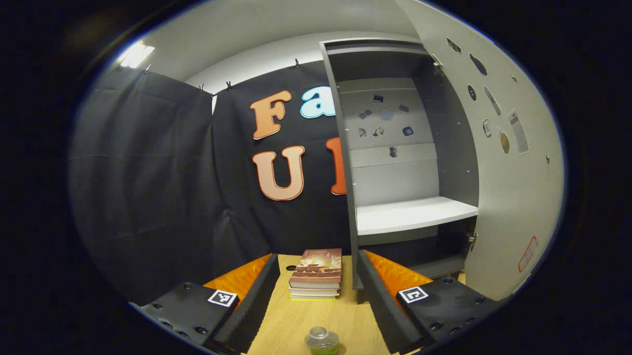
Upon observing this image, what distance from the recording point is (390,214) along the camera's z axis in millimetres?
428

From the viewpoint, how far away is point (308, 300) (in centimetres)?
43.3

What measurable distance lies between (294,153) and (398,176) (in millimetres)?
517

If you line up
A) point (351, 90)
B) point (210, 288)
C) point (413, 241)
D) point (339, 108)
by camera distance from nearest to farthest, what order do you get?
1. point (210, 288)
2. point (339, 108)
3. point (413, 241)
4. point (351, 90)

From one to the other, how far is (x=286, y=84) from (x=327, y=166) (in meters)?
0.655

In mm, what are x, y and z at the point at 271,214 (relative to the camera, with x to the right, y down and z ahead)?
(-250, 235, 896)

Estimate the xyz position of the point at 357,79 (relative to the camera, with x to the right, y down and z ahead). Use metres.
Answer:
(0.188, -0.510, 0.621)

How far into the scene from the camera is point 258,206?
92.3 centimetres

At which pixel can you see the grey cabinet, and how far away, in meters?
[353,224], 0.351 meters

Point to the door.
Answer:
(507, 173)

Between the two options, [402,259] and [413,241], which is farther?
[413,241]

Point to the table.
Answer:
(295, 324)

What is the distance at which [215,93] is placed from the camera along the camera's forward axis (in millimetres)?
1032

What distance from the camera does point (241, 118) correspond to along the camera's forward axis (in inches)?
36.86

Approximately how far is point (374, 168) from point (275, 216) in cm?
60.5

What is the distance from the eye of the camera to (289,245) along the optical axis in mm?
885

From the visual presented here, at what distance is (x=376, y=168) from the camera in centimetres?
61.3

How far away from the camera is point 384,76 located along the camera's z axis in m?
0.568

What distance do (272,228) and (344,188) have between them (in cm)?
48.6

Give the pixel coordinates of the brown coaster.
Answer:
(338,350)

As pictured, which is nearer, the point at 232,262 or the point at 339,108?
the point at 339,108
